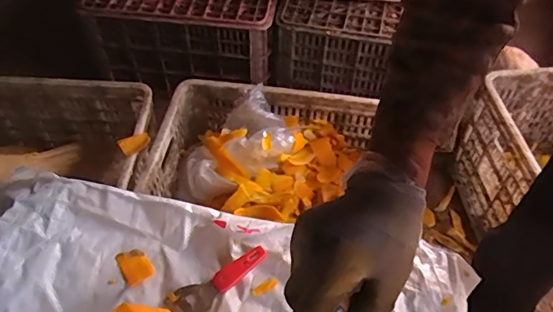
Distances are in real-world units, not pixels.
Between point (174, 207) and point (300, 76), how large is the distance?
0.728m

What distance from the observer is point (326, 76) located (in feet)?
4.276

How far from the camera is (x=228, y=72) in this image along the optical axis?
53.24 inches

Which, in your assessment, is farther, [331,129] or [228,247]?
[331,129]

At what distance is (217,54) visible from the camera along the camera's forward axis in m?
1.312

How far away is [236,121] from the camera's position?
1.091 meters

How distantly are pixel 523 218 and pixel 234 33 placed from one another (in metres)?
0.878

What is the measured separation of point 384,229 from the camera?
340mm

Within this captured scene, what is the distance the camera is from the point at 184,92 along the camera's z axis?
3.480 feet

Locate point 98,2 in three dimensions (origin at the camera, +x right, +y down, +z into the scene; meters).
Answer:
(-0.466, -0.400, 1.247)

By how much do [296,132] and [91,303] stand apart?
0.592 metres

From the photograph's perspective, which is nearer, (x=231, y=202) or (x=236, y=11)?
(x=231, y=202)

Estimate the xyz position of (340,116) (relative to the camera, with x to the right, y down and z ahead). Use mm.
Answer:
(146, -89, 1098)

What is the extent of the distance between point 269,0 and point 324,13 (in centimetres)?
14.8

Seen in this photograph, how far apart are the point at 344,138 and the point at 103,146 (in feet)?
1.822

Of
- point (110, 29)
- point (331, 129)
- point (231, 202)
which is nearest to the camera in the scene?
point (231, 202)

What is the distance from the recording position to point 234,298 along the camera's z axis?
0.640 m

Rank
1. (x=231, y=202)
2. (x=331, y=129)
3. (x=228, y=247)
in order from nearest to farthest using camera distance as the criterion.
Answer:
(x=228, y=247) → (x=231, y=202) → (x=331, y=129)

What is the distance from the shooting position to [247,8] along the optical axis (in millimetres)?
1261

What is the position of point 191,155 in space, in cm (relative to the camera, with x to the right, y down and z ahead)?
(-19.3, -0.2, 108.2)

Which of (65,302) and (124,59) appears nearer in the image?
(65,302)

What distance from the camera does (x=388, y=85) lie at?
1.301ft

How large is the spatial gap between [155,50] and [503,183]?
37.19 inches
